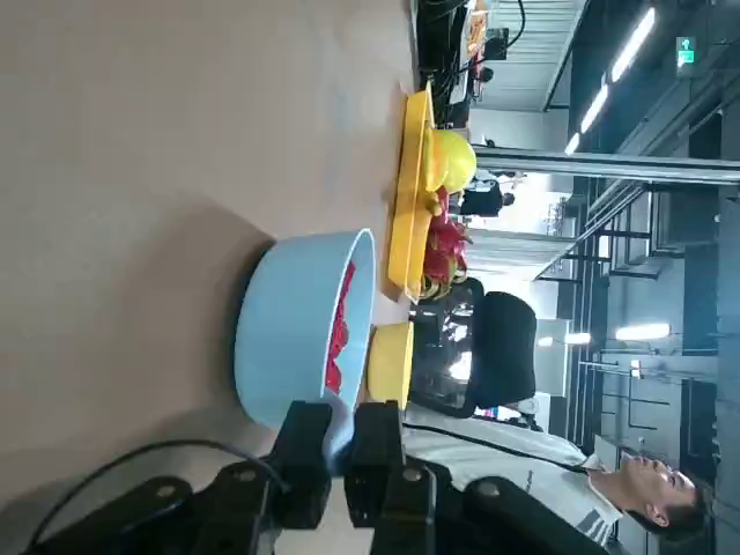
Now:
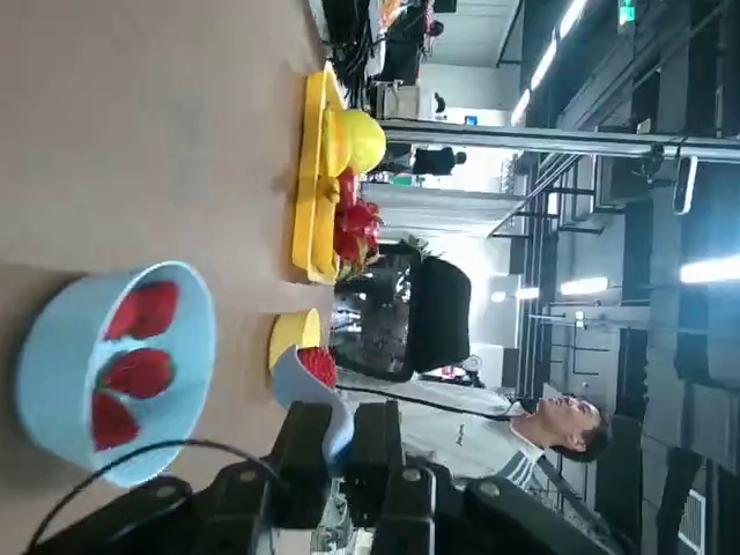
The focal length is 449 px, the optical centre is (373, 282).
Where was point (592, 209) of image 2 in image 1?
[648, 253]
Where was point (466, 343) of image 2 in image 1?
[532, 380]
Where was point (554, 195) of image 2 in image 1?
[605, 238]
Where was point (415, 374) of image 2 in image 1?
[476, 410]
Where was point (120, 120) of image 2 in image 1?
[307, 96]
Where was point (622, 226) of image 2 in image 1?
[682, 270]
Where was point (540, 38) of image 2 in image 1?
[590, 84]
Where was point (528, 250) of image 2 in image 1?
[577, 294]
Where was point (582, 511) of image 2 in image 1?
out of view
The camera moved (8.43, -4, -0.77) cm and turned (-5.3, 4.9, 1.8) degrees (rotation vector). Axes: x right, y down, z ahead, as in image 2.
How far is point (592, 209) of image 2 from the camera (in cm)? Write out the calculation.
Match in image 1: (648, 253)
Lens distortion: small
Corrected for the turn = (648, 253) rotated by (5.3, -4.9, -1.8) degrees = (599, 205)
Parallax in x = 599 - 592 = 7 px, too small to triangulate
Depth by eye ≈ 599.8 cm
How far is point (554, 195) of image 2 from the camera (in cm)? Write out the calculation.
Match in image 1: (605, 238)
Lens distortion: small
Corrected for the turn = (605, 238) rotated by (5.3, -4.9, -1.8) degrees = (559, 192)
Parallax in x = 559 - 554 = 5 px, too small to triangulate
Depth by eye ≈ 647.5 cm
